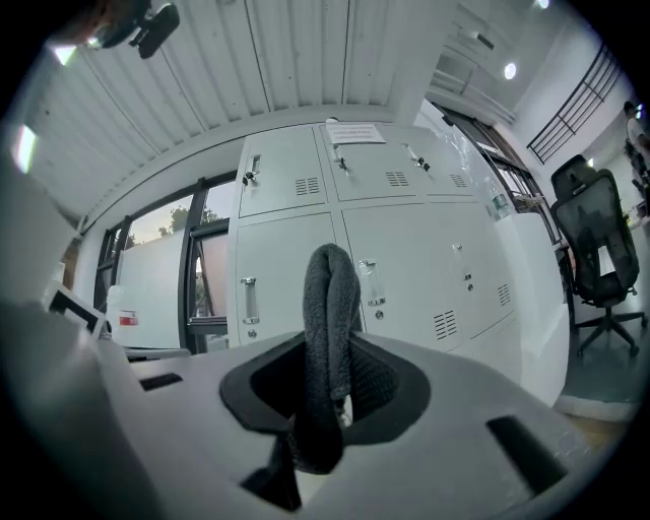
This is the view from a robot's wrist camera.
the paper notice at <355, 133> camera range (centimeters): 52.1
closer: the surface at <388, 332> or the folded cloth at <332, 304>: folded cloth at <332, 304>
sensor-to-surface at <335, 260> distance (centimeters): 11.9
